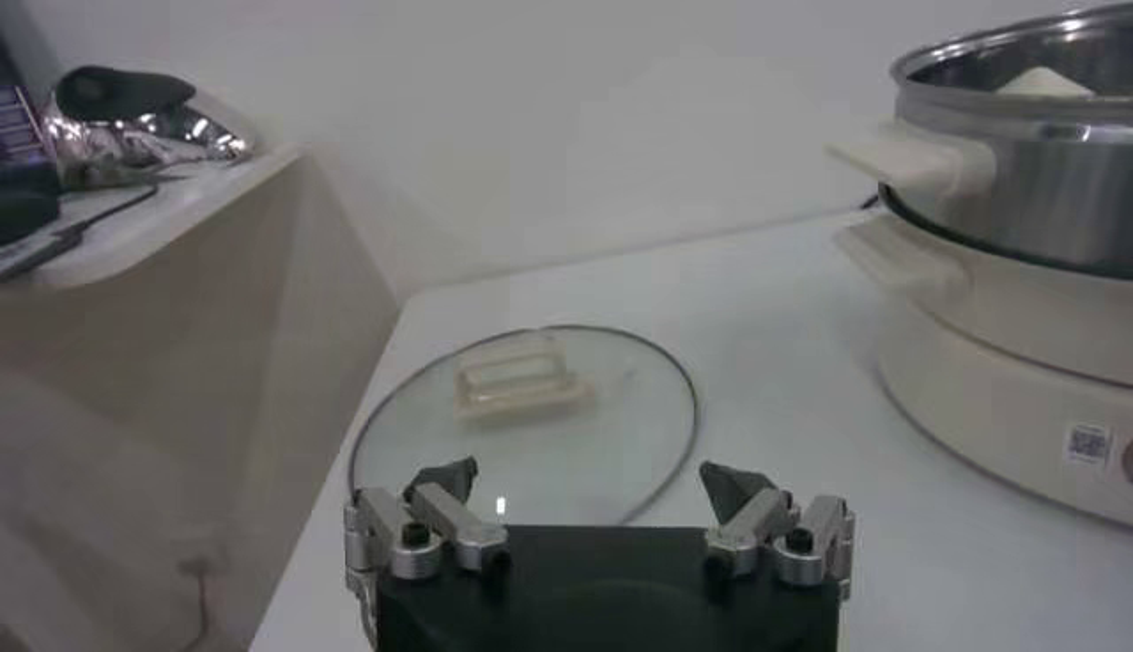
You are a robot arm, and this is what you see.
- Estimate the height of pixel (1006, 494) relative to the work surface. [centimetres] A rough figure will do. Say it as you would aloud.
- Zero centimetres
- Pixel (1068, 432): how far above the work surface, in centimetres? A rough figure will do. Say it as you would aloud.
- Six centimetres
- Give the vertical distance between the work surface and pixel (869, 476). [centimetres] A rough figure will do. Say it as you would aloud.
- Zero centimetres
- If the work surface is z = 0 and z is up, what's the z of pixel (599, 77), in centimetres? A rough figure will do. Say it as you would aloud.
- Twenty centimetres
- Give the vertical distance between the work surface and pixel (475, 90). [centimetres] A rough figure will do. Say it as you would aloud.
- Twenty-one centimetres
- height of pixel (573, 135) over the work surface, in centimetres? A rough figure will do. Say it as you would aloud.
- Fifteen centimetres
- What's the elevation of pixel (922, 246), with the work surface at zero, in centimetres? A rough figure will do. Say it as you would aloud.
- Fourteen centimetres
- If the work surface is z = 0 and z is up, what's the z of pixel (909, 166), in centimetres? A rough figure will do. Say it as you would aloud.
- Nineteen centimetres
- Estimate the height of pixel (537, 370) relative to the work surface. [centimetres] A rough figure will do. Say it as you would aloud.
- Five centimetres
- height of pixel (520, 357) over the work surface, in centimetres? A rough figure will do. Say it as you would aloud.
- Six centimetres
